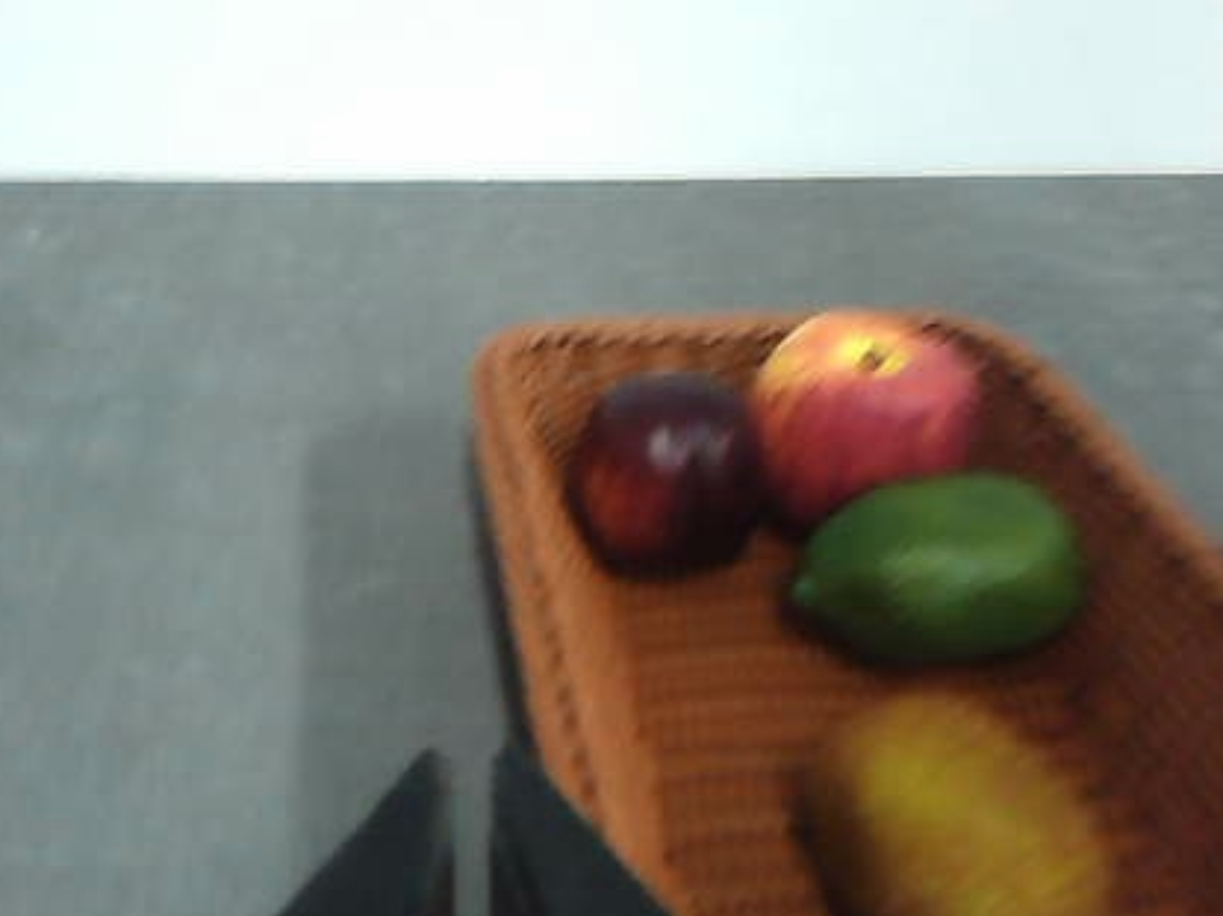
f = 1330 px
Looking through the camera, how would the red apple at pixel (867, 399) have to move, left/right, up/down and forward/back, to end up at the green fruit at pixel (944, 566)? -> 0.4 in to the right; 1.9 in down; 1.5 in back
Would the gripper, opening to 1 in, be too small for the red apple? True or false? -> true
Is the green fruit at pixel (944, 566) narrow enough for fingers limited to a 4 in opening? True or false? -> true
